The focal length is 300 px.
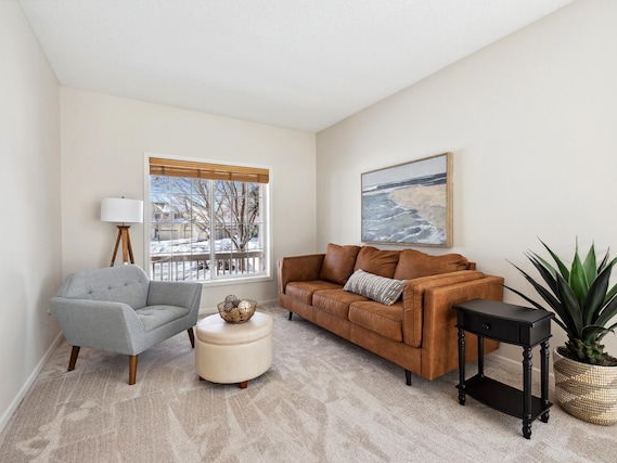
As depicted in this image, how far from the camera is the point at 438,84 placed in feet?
9.89

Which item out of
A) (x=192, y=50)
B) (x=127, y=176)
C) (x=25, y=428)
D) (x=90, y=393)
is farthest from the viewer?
(x=127, y=176)

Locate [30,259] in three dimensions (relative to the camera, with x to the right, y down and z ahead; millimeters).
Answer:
(-2102, 213, 2236)

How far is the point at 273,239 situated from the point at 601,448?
144 inches

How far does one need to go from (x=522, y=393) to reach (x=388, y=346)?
84cm

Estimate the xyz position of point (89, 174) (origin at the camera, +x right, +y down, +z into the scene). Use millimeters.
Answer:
(-2446, -640, 3315)

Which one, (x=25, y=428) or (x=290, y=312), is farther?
(x=290, y=312)

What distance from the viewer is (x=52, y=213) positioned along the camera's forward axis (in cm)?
284

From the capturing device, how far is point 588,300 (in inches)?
69.8

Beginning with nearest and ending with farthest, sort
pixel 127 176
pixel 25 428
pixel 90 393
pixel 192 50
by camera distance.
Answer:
pixel 25 428 → pixel 90 393 → pixel 192 50 → pixel 127 176

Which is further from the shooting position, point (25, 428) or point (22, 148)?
point (22, 148)

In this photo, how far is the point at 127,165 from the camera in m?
3.52

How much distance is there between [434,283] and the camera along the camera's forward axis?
216cm

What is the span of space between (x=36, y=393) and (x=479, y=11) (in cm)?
411

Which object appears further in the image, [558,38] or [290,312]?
[290,312]

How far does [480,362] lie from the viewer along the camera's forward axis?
2164 mm

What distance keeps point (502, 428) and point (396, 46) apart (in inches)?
111

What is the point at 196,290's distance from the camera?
282 centimetres

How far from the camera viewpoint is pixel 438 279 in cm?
225

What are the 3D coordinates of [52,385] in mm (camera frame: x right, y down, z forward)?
(-1862, 1119, 2153)

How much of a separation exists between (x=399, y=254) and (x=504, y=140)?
1.35 m

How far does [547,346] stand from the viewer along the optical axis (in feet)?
5.92

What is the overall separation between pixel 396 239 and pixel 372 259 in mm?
380
